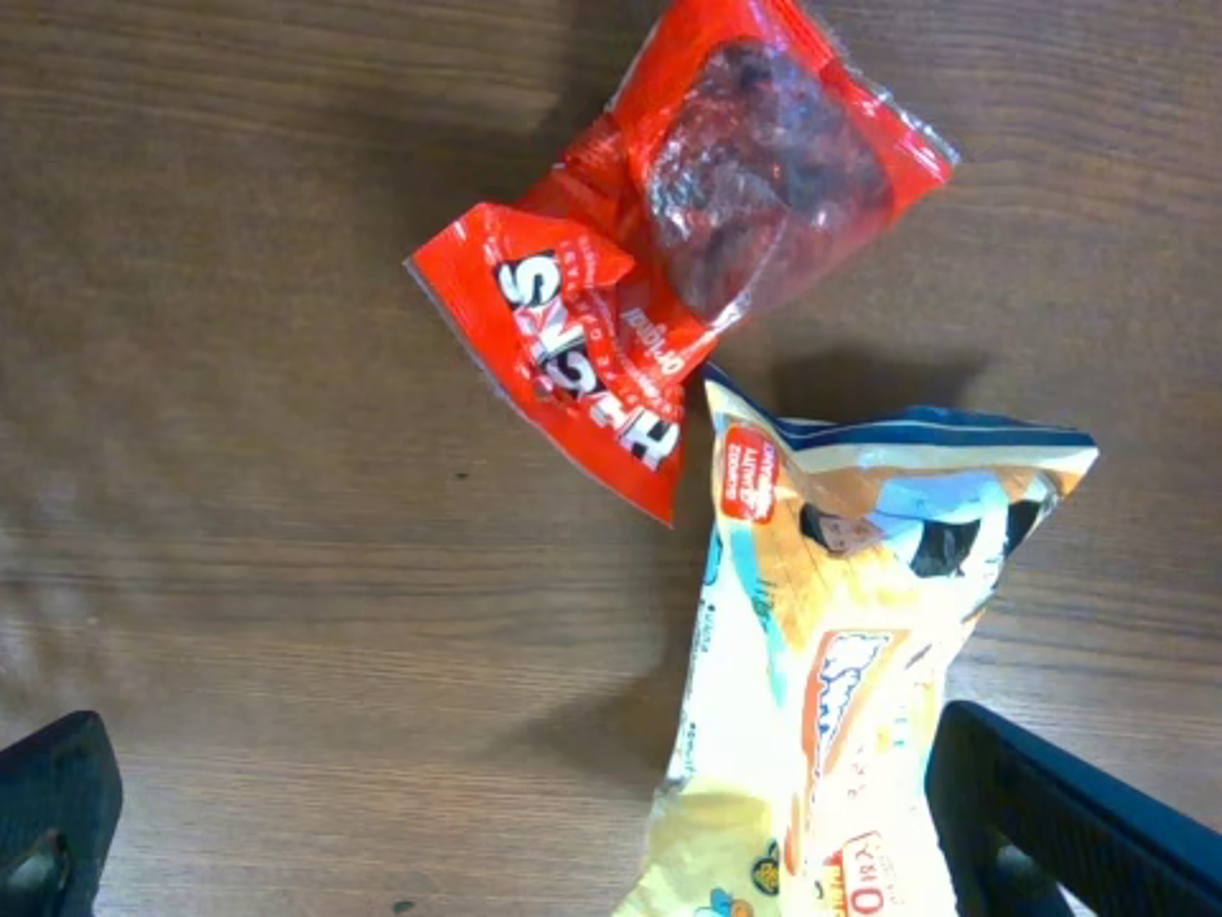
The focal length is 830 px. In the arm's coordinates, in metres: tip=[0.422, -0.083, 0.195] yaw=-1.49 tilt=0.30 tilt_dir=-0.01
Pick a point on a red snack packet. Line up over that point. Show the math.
Red snack packet: pixel (749, 164)
Spot straight below the gripper: (511, 466)
Offset right in the picture ≈ 0.069 m
Offset up in the picture ≈ 0.097 m
Picture right, in the arm's axes = (cos(yaw), sin(yaw)) = (cos(-1.49), sin(-1.49)) = (0.081, -0.997)
Picture up, in the arm's axes = (-sin(yaw), cos(yaw)) = (0.997, 0.081)
Move = offset right × picture right + offset up × picture up = 0.069 × (0.081, -0.997) + 0.097 × (0.997, 0.081) = (0.102, -0.061) m
Goal = tip + move = (0.422, -0.083) + (0.102, -0.061) = (0.524, -0.144) m
Distance to move = √(0.102² + (-0.061)²) = 0.119 m
Lined up already (within 0.02 m)? 0.119 ≥ 0.02, so no
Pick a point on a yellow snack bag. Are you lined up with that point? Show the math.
Yellow snack bag: pixel (874, 513)
Spot straight below the gripper: (511, 466)
Offset right in the picture ≈ 0.108 m
Offset up in the picture ≈ -0.004 m
Picture right, in the arm's axes = (cos(yaw), sin(yaw)) = (cos(-1.49), sin(-1.49)) = (0.081, -0.997)
Picture up, in the arm's axes = (-sin(yaw), cos(yaw)) = (0.997, 0.081)
Move = offset right × picture right + offset up × picture up = 0.108 × (0.081, -0.997) + (-0.004) × (0.997, 0.081) = (0.005, -0.108) m
Goal = tip + move = (0.422, -0.083) + (0.005, -0.108) = (0.427, -0.191) m
Distance to move = √(0.005² + (-0.108)²) = 0.108 m
Lined up (within 0.02 m)? 0.108 ≥ 0.02, so no
